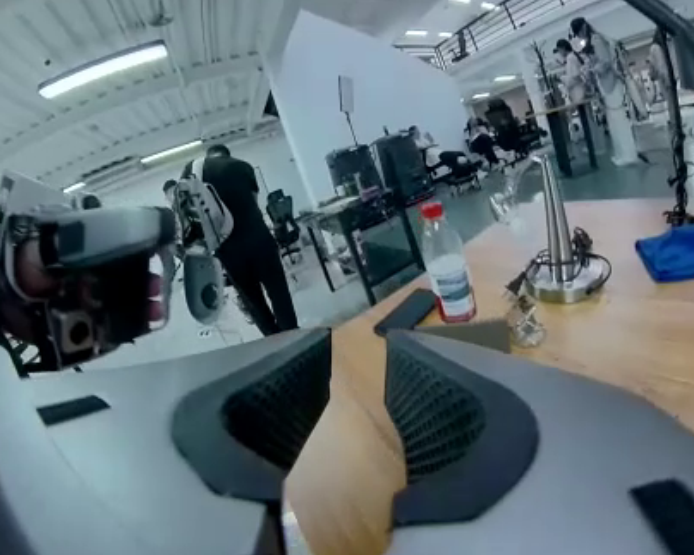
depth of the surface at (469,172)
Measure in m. 3.04 meters
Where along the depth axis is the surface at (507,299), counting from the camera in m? 0.46 meters
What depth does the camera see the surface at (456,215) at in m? 2.59 meters
